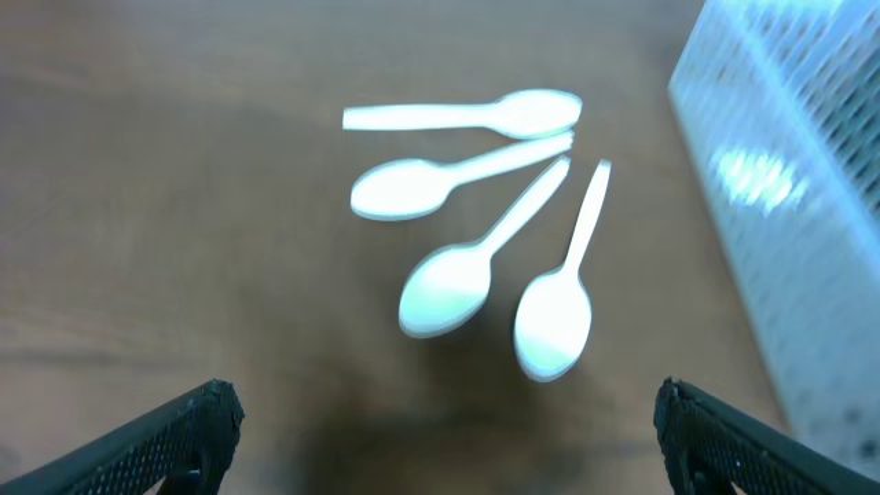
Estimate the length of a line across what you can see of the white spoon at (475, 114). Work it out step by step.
Real size ≈ 17.7 cm
Opposite edges: (344, 114), (579, 114)
Size in pixels = 579 − 344 = 235 px
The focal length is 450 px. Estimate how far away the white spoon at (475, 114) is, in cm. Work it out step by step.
Depth = focal length × real size ÷ size in pixels = 450 × 17.7 ÷ 235 = 33.9 cm
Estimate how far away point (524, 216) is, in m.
0.28
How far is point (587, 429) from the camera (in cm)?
21.0
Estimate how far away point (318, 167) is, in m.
0.29
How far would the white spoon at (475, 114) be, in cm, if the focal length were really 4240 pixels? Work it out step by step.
Depth = focal length × real size ÷ size in pixels = 4240 × 17.7 ÷ 235 = 319.4 cm
